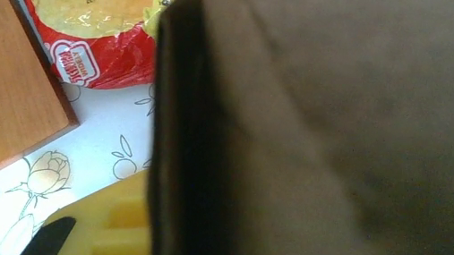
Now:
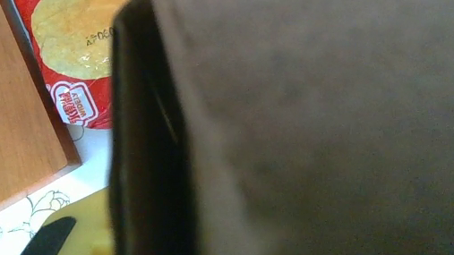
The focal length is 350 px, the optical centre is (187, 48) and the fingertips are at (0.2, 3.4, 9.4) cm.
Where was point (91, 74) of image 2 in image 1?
[93, 33]
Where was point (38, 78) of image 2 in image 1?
[33, 37]
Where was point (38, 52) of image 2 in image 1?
[34, 9]
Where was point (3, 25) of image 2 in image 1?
out of view
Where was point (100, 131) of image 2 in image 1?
[99, 91]
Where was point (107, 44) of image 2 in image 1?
[108, 3]
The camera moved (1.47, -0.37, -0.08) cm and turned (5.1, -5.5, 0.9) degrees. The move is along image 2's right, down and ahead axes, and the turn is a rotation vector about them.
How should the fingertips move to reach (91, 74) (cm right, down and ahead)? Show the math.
In image 1: (93, 33)
Lens distortion: small
Without the rotation = (93, 33) rotated by (-5.1, 5.5, -0.9) degrees = (128, 65)
Shift in x = 128 - 91 = 37 px
Pixels from centre = 128 - 187 = -59 px
Depth = (focal length * move right - pixels from centre * move ahead) / shift = (350 * 1.47 - (-59) * (-0.08)) / 37 = (514.5 - 4.72) / 37 = 509.78 / 37 = 13.8 cm
Right of the camera = (x - centre x) * depth / focal length = (91 - 187) * 13.8 / 350 = -3.8 cm
Down from the camera = (y - centre y) * depth / focal length = (74 - 48) * 13.8 / 350 = 1.0 cm
Offset = (right, down, depth) - fingertips = (-3.8, 1.0, 13.8) - (0.2, 3.4, 9.4) = (-4.0, -2.4, 4.4) cm
Is that point where the fingertips would close? no
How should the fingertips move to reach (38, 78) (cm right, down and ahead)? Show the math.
In image 1: (33, 37)
Lens distortion: small
Without the rotation = (33, 37) rotated by (-5.1, 5.5, -0.9) degrees = (72, 70)
Shift in x = 72 - 38 = 34 px
Pixels from centre = 72 - 187 = -115 px
Depth = (focal length * move right - pixels from centre * move ahead) / shift = (350 * 1.47 - (-115) * (-0.08)) / 34 = (514.5 - 9.2) / 34 = 505.3 / 34 = 14.9 cm
Right of the camera = (x - centre x) * depth / focal length = (38 - 187) * 14.9 / 350 = -6.3 cm
Down from the camera = (y - centre y) * depth / focal length = (78 - 48) * 14.9 / 350 = 1.3 cm
Offset = (right, down, depth) - fingertips = (-6.3, 1.3, 14.9) - (0.2, 3.4, 9.4) = (-6.5, -2.1, 5.5) cm
Is that point where the fingertips would close? no
